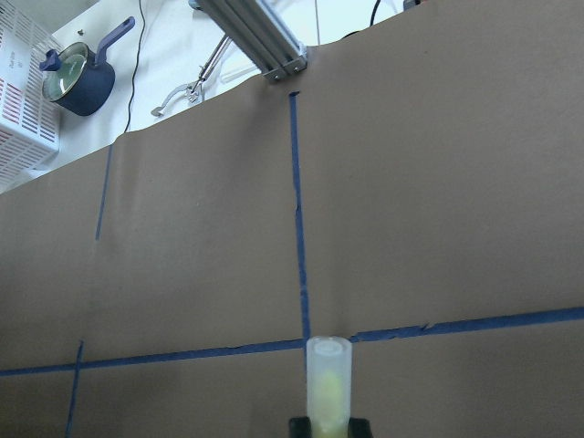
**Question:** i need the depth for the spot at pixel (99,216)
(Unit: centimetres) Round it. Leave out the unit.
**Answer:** 74

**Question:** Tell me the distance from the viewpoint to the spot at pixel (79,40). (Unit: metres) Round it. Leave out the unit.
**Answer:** 1.27

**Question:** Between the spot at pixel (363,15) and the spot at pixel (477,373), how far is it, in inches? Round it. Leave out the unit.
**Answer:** 23

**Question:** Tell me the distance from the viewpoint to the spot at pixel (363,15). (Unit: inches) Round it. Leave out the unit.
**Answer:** 28

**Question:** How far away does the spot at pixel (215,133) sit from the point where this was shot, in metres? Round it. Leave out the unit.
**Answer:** 0.65

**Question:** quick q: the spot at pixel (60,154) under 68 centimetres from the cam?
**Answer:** No

